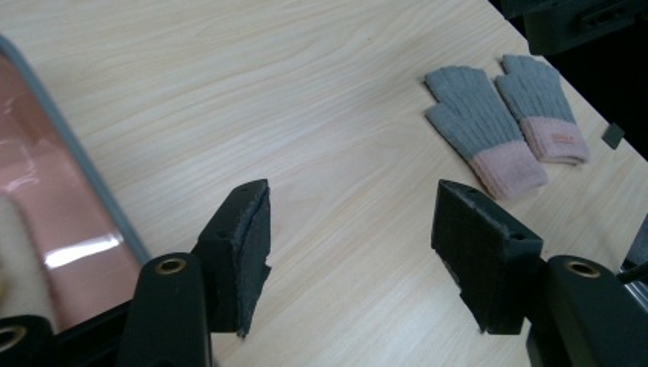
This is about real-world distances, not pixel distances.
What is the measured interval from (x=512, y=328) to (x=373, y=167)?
0.739ft

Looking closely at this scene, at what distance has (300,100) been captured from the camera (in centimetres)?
30.0

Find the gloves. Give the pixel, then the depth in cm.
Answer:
(506, 124), 35.5 cm

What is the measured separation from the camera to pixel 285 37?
326 millimetres

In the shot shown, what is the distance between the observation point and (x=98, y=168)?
0.738ft

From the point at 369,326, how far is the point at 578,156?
12.17 inches

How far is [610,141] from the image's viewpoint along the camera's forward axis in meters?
0.417

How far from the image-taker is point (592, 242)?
0.339 m

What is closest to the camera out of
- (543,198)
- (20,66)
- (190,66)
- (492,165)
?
(20,66)

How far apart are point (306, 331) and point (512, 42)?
1.494 feet

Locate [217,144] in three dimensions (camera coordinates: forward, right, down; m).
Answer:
(0.259, -0.083, -0.031)

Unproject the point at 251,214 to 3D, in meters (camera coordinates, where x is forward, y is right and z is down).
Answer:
(0.082, -0.018, 0.008)

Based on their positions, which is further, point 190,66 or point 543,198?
point 543,198

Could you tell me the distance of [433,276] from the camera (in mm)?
269

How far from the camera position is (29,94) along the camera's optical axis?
6.73 inches

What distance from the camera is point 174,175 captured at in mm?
239

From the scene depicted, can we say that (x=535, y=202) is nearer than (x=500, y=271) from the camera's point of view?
No

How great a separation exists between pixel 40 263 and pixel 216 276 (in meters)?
0.179
